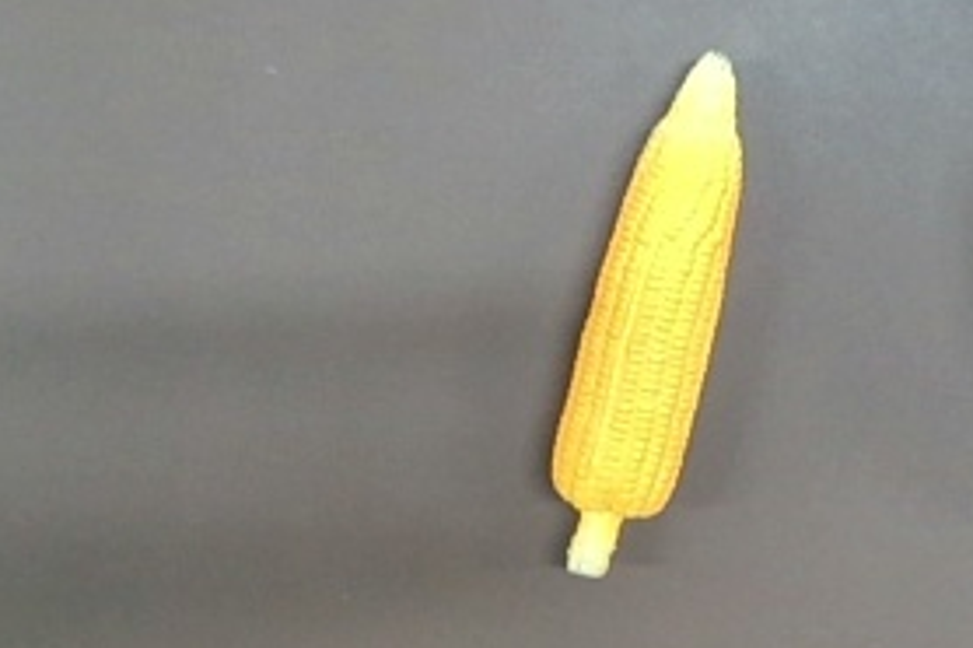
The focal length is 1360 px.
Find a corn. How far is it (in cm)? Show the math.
Position in the image: (656, 313)
Edge pixels: (587, 576), (718, 53)
Apparent size = sqrt((718 - 587)**2 + (576 - 53)**2) = 539 px
Actual size ~ 21.3 cm
Depth = focal length * actual size / apparent size = 1360 * 21.3 / 539 = 53.7 cm
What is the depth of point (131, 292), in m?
0.554
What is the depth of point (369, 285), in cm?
55.3
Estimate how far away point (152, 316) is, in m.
0.556
